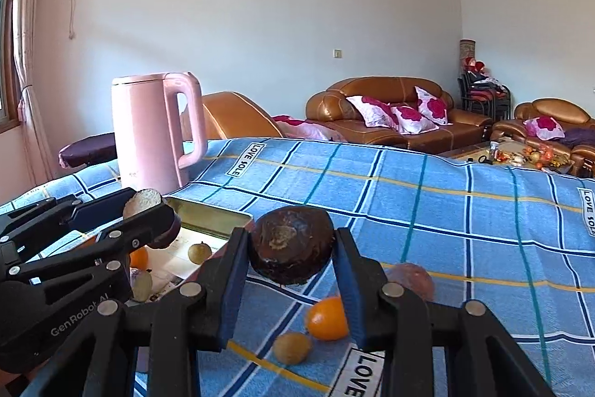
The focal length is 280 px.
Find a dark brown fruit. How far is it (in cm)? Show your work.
Pixel: (292, 244)
Edges: (250, 245), (332, 245)
Size in the image = 332 − 250 = 82 px
Physical size ≈ 3.2 cm
Depth = focal length × physical size / size in the image = 280 × 3.2 / 82 = 10.9 cm
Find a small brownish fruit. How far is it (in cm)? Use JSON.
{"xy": [292, 347], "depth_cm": 16.9}
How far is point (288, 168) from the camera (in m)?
0.484
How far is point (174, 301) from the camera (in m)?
0.068
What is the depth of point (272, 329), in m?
0.206
